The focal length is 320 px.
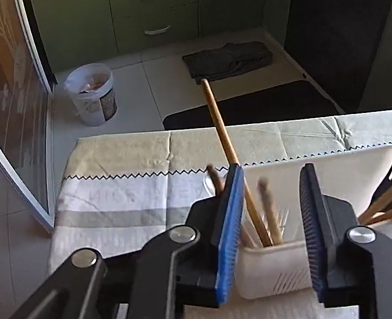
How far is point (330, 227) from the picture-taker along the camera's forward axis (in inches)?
3.28

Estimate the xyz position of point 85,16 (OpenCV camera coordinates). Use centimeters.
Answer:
(-59.5, -67.9, 145.4)

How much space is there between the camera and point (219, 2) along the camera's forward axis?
5.303ft

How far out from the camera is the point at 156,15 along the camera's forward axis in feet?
5.173

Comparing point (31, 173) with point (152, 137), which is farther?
point (31, 173)

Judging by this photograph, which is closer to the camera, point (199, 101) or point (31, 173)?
point (31, 173)

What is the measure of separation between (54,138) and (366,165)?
4.859ft

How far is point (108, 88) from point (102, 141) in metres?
1.018

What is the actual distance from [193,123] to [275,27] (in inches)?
29.88

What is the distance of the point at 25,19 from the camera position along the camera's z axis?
1.265 meters

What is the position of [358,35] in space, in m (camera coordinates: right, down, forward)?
(0.613, -0.466, 1.045)

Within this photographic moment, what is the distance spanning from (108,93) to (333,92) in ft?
3.410

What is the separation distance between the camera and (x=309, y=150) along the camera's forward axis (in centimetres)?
42.0

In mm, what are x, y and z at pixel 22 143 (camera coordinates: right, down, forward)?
(-645, -27, 1065)

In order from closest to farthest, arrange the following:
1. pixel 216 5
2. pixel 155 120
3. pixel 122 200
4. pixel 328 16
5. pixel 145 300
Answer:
pixel 145 300 → pixel 122 200 → pixel 328 16 → pixel 155 120 → pixel 216 5

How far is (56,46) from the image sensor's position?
1535 millimetres

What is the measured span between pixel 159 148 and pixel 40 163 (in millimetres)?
982

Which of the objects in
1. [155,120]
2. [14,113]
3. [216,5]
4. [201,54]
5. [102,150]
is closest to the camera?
[102,150]

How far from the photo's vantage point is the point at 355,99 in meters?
1.215

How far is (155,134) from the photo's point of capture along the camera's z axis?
1.508 feet

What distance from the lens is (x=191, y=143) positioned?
0.447m

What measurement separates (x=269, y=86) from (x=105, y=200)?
4.374ft
